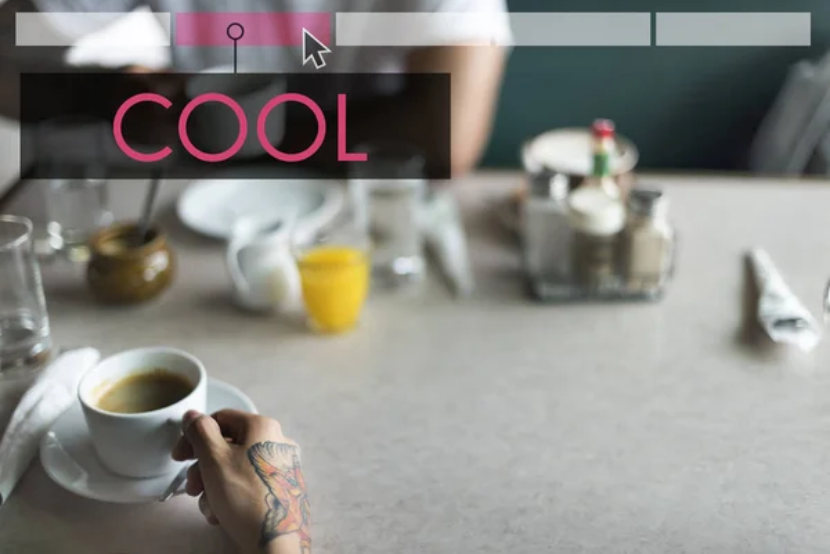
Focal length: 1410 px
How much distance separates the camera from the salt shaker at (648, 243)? 1251 mm, roughly.
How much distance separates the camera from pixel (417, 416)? 1136 mm, roughly.
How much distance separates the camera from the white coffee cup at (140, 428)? 1024 mm, roughly.
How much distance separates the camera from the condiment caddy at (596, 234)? 1259 mm, roughly.
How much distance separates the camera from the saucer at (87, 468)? 1059 mm, roughly.
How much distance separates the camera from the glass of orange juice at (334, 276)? 1232 mm, roughly.
